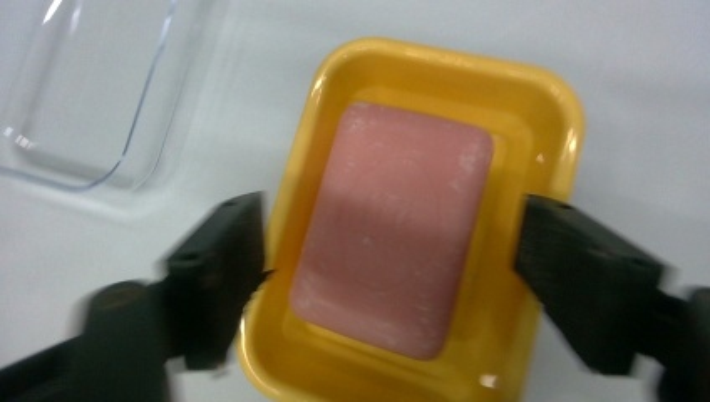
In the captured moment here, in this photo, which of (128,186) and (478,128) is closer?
(478,128)

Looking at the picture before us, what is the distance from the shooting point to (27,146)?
19.3 cm

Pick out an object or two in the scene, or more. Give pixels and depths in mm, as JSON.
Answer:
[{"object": "yellow dish", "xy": [553, 108], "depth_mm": 120}]

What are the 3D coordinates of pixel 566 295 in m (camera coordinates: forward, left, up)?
(0.077, -0.045, -0.020)

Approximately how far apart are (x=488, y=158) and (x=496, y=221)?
3.2 cm

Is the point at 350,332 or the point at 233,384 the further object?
the point at 233,384

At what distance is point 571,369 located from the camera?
0.139 m

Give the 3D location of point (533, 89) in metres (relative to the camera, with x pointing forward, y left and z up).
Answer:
(0.122, -0.060, 0.037)

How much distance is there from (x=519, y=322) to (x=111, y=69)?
224mm

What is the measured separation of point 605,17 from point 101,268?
0.849ft

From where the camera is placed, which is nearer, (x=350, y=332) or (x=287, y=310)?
(x=350, y=332)

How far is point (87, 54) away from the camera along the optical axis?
195 millimetres

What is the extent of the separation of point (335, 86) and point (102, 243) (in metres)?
0.140

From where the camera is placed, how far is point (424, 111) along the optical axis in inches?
5.75

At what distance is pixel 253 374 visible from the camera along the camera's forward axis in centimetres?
12.3

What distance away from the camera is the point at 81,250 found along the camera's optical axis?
18.0cm

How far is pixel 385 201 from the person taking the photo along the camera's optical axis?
11.8 centimetres

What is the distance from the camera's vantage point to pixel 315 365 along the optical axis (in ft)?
0.439
